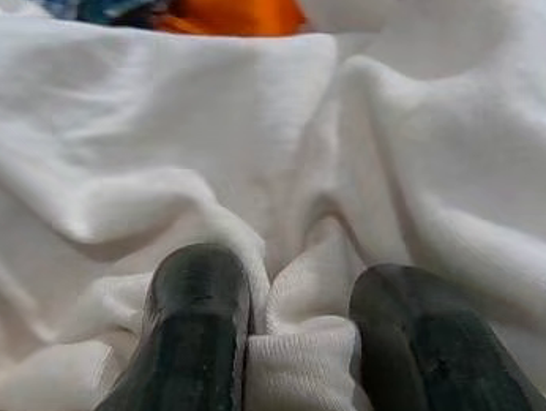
[request] What's the depth to the white garment at (286, 184)? Tell me briefly.
[reply] About 12.1 cm.
[request] What's the depth to the surface at (477, 375)? Tell me briefly.
[reply] About 6.6 cm.
[request] What's the depth to the surface at (351, 299)? Tell me briefly.
[reply] About 9.4 cm.
[request] What's the depth to the surface at (382, 293)? Tell me briefly.
[reply] About 8.6 cm.
[request] What's the depth to the surface at (204, 274)? Tell me briefly.
[reply] About 8.6 cm.
[request] What's the depth to the surface at (251, 188)? Tell me briefly.
[reply] About 12.2 cm.
[request] How far away from the viewer does the surface at (344, 68) sit? Tell me briefly.
[reply] Looks like 12.6 cm.
